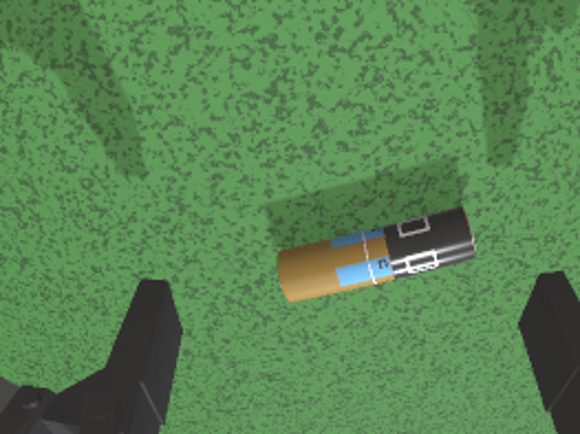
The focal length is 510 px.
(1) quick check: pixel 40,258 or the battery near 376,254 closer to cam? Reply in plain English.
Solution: Of pixel 40,258 and the battery near 376,254, nearest the camera position is the battery near 376,254.
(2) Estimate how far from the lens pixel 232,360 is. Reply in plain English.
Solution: The distance between the lens and pixel 232,360 is 17.9 centimetres.
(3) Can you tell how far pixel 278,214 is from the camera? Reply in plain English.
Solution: The camera sees pixel 278,214 at a depth of 13.4 centimetres.
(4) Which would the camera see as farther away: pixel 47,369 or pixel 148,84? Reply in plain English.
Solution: Ranking pixel 47,369 and pixel 148,84 by depth, the farther comes out as pixel 47,369.
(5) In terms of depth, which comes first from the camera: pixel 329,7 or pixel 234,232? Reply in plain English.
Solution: Of pixel 329,7 and pixel 234,232, the shallower in depth is pixel 329,7.
